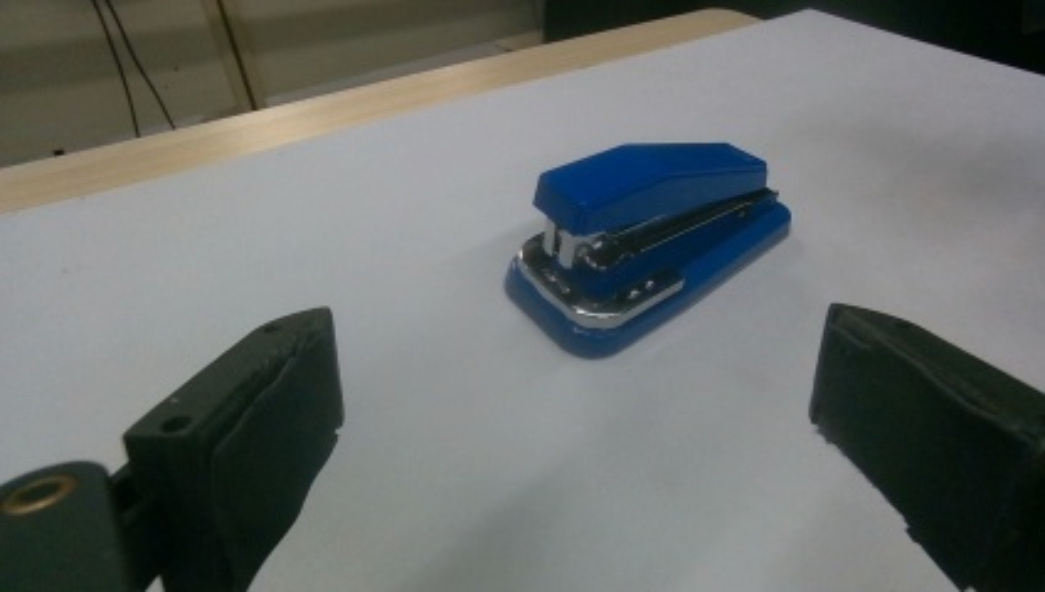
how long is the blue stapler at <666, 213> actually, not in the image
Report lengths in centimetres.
11.4 cm

